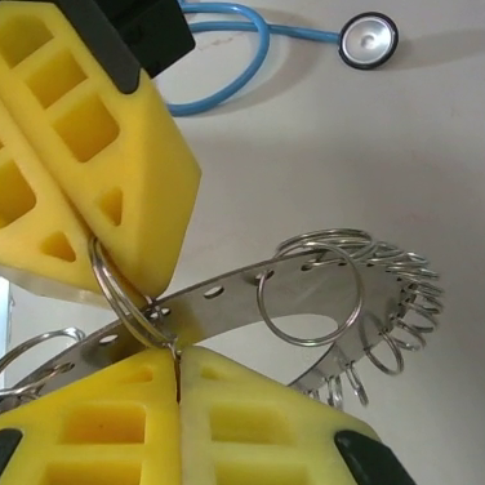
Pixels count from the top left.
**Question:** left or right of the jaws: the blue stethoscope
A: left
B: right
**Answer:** B

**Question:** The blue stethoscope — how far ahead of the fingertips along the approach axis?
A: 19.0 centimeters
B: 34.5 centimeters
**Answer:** B

